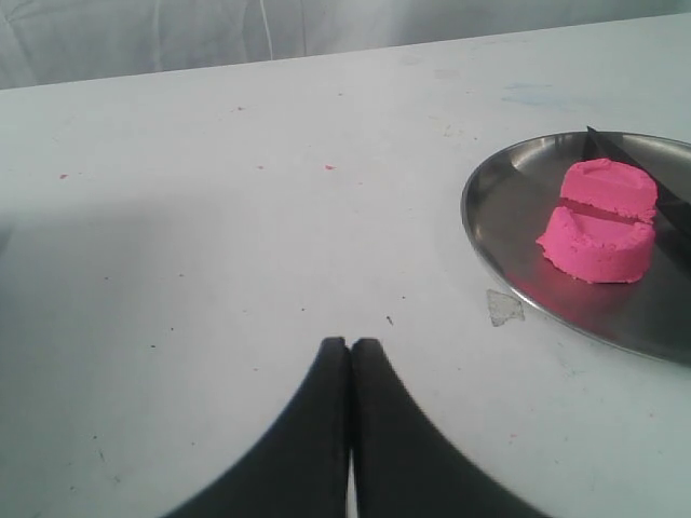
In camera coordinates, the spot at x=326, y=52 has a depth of 0.775 m.
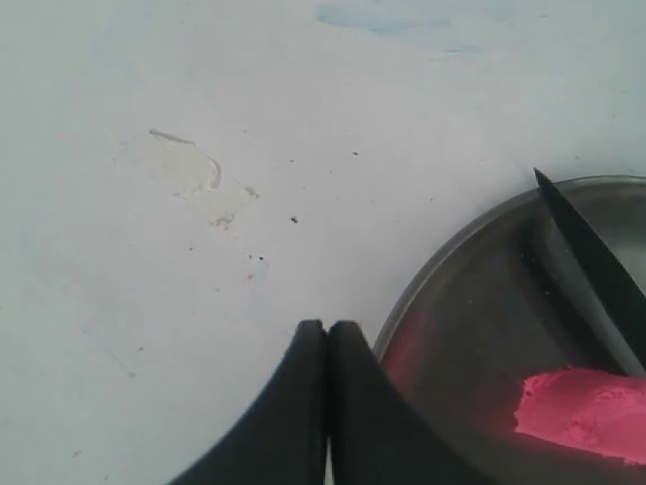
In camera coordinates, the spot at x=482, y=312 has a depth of 0.217 m.
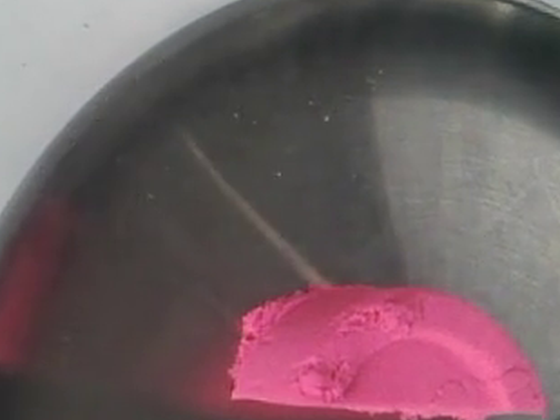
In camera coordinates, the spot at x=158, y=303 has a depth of 0.197 m.
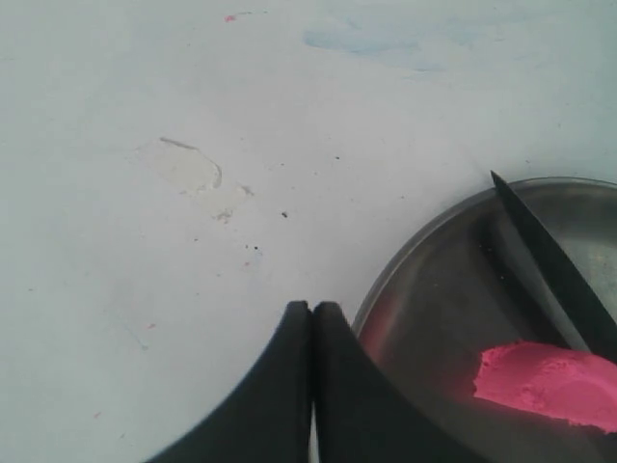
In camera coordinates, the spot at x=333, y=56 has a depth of 0.262 m.
